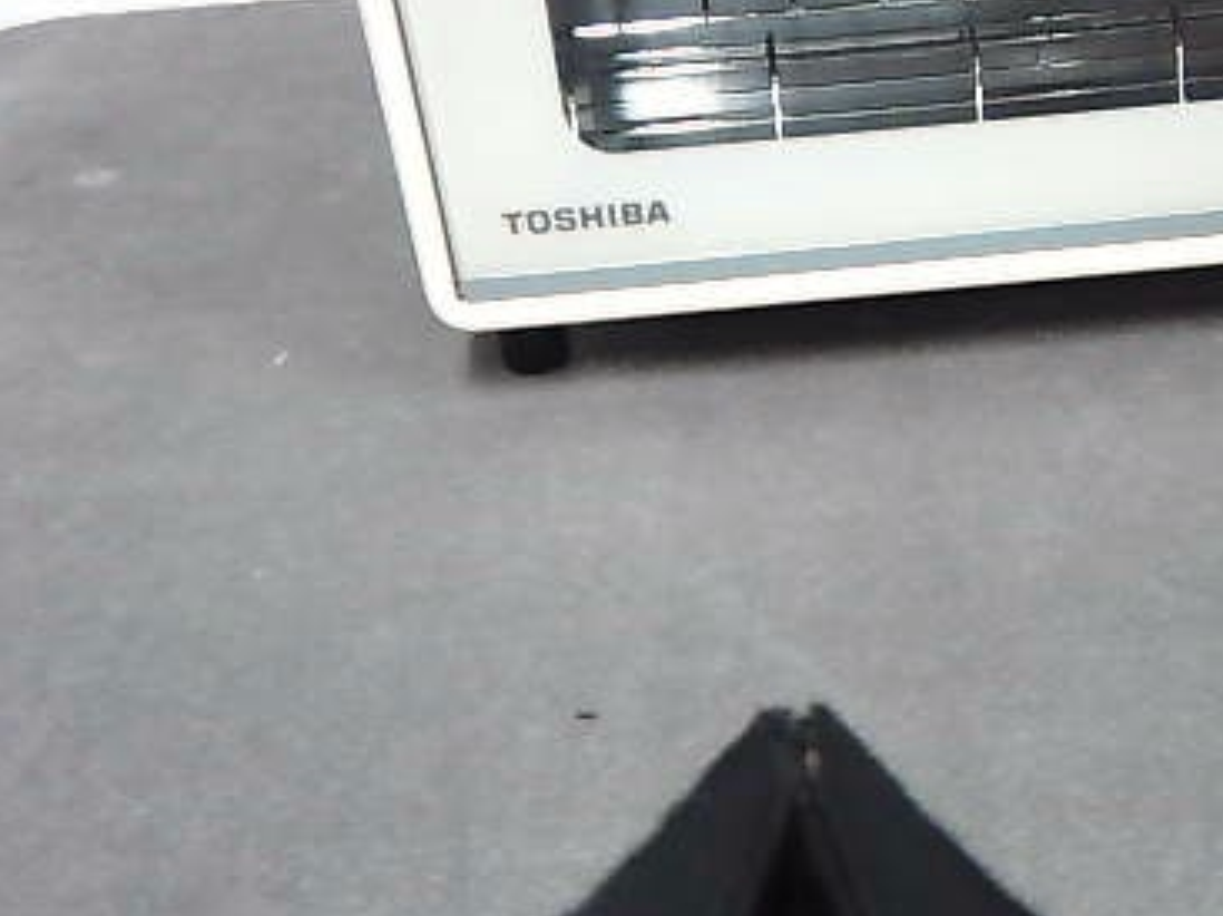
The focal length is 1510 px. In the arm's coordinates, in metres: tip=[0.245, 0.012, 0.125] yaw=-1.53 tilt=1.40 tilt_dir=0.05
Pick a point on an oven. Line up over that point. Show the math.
Oven: pixel (1037, 202)
Where the gripper would land: below the image
Error right in the image ≈ 0.056 m
Error up in the image ≈ 0.271 m
Image right, in the arm's axes = (cos(yaw), sin(yaw)) = (cos(-1.53), sin(-1.53)) = (0.041, -0.999)
Image up, in the arm's axes = (-sin(yaw), cos(yaw)) = (0.999, 0.041)
Move = error right * image right + error up * image up = 0.056 * (0.041, -0.999) + 0.271 * (0.999, 0.041) = (0.273, -0.045) m
New position = tip + move = (0.245, 0.012) + (0.273, -0.045) = (0.518, -0.033) m
Length of the move = sqrt(0.273^2 + (-0.045)^2) = 0.277 m
Lined up already (within 0.02 m)? 0.277 >= 0.02, so no
